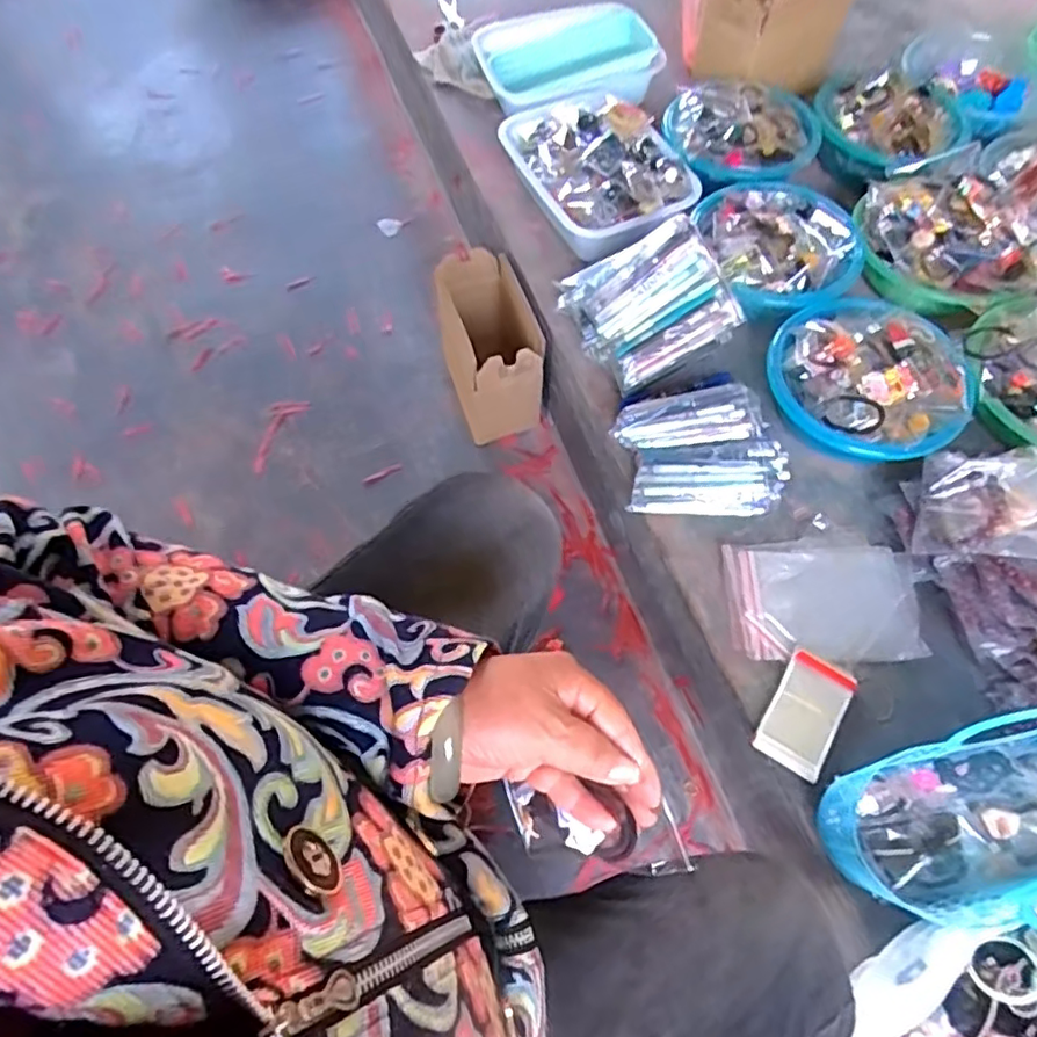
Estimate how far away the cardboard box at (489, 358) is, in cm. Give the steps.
Opposite edges: (460, 248), (523, 432)
Real span: about 29.4 cm
Apparent span = sqrt((523 - 460)^2 + (432 - 248)^2) = 194 px
Focal length: about 680 px
Depth = focal length * real span / apparent span = 680 * 29.4 / 194 = 103.1 cm
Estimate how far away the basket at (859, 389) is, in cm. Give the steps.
Opposite edges: (767, 381), (974, 381)
Real span: about 24.7 cm
Apparent span = 974 - 767 = 207 px
Depth = focal length * real span / apparent span = 680 * 24.7 / 207 = 81.1 cm
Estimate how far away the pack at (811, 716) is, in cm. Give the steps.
Opposite edges: (830, 663), (782, 766)
Real span: about 11.3 cm
Apparent span = sqrt((830 - 782)^2 + (766 - 663)^2) = 114 px
Depth = focal length * real span / apparent span = 680 * 11.3 / 114 = 67.4 cm
